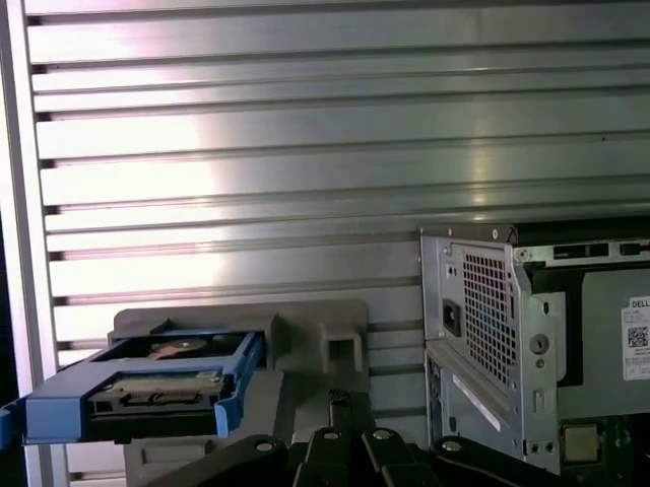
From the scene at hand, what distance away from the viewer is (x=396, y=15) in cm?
34.2

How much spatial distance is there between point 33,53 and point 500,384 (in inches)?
17.31

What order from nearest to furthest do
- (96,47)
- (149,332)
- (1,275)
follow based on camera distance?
(149,332), (96,47), (1,275)

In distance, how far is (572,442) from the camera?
1.127 ft

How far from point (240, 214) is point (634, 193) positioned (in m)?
0.35

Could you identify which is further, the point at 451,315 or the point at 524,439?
the point at 451,315

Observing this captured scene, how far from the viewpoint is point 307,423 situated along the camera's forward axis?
35.3cm

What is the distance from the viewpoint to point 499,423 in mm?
210

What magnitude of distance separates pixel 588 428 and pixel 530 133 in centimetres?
26.2

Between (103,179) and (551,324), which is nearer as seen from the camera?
(551,324)

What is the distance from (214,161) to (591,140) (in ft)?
1.09

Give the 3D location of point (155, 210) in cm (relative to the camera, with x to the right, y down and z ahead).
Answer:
(-14.7, -3.3, 34.7)

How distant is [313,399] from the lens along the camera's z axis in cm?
35.3

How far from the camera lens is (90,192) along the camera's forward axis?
344 mm

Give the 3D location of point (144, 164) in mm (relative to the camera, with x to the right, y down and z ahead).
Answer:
(-156, -72, 344)

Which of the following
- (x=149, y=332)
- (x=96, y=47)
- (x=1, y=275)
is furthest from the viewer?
(x=1, y=275)

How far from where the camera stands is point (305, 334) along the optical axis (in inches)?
13.83

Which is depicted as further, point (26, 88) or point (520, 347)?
point (26, 88)

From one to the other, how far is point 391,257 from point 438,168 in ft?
0.29

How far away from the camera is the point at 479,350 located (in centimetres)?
26.6

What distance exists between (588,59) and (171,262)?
16.06 inches

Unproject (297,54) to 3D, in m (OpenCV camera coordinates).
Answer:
(-0.024, -0.166, 0.342)

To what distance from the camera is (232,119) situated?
13.53 inches
